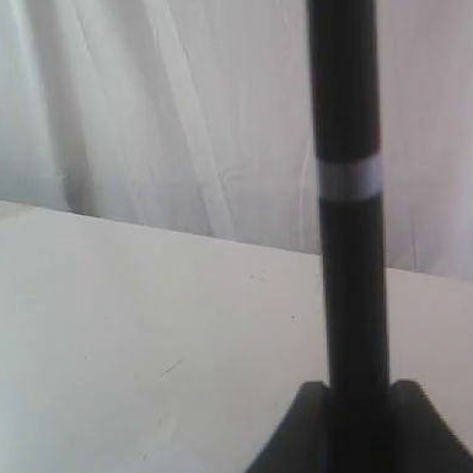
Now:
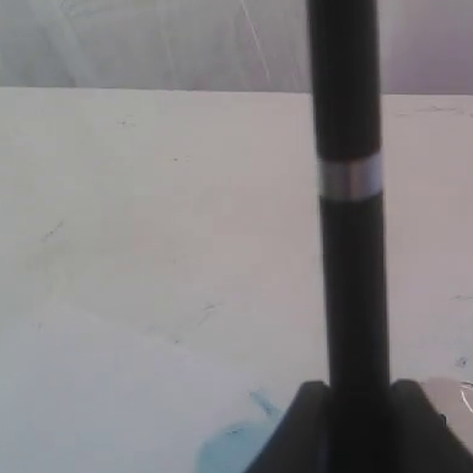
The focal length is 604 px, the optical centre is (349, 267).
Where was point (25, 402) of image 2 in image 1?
out of view
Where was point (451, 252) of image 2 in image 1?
out of view
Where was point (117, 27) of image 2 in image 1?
[261, 193]
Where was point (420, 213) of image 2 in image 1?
out of view
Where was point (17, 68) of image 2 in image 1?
[169, 214]
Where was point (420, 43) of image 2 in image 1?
out of view
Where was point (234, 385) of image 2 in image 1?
out of view
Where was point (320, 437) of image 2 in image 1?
on the gripper
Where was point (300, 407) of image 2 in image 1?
on the gripper
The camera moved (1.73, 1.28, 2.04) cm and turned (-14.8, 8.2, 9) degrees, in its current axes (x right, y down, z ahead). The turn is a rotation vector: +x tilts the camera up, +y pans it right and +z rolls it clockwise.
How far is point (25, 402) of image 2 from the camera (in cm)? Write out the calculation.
Same point in image 1: out of view, so can't triangulate
Estimated depth ≈ 40.4 cm
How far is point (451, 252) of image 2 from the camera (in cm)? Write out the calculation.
Same point in image 1: out of view, so can't triangulate
Estimated depth ≈ 43.6 cm
